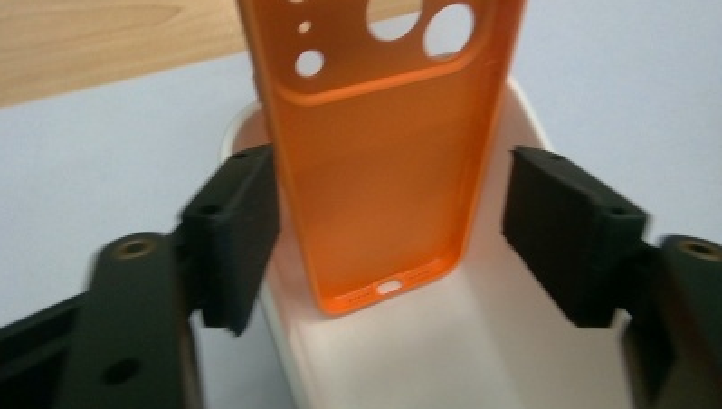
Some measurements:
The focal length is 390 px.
1. Estimate the depth separation of the spot at (715, 149) relative to the spot at (596, 377). (in millimeters) Format: JSON
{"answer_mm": 120}
